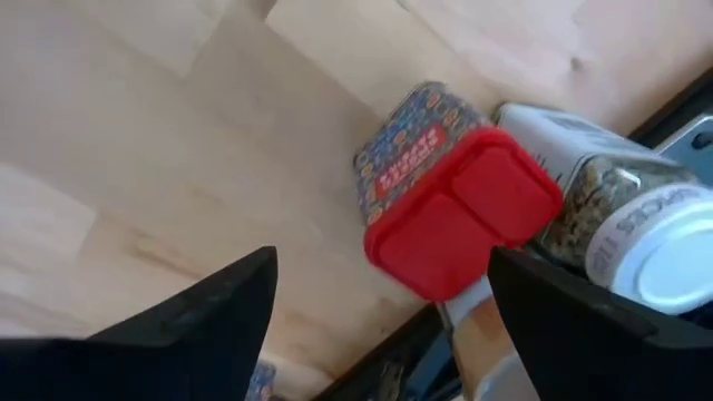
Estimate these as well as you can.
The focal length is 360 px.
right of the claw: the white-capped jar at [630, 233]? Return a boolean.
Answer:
true
